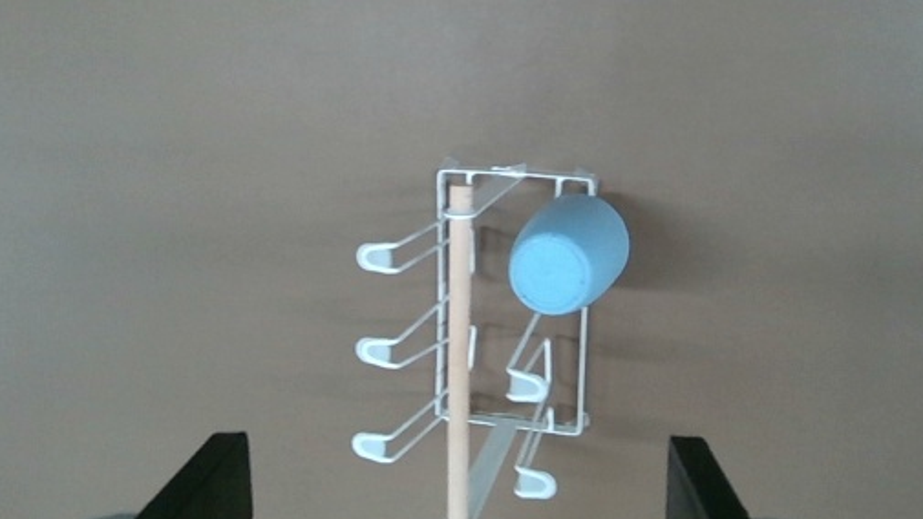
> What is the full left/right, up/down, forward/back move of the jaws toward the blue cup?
4.9 centimeters to the right, then 1.0 centimeters up, then 27.3 centimeters forward
